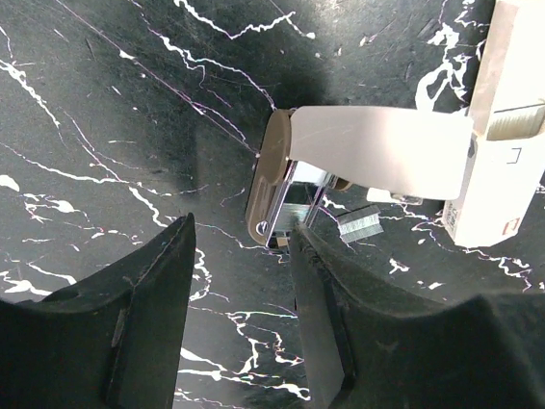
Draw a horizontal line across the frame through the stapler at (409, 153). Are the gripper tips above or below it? In the frame, the gripper tips are below the stapler at (409, 153).
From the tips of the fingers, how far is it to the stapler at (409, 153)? That's about 9.0 centimeters.
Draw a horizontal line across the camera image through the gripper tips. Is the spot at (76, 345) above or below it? The spot at (76, 345) appears below the gripper tips in the camera image.
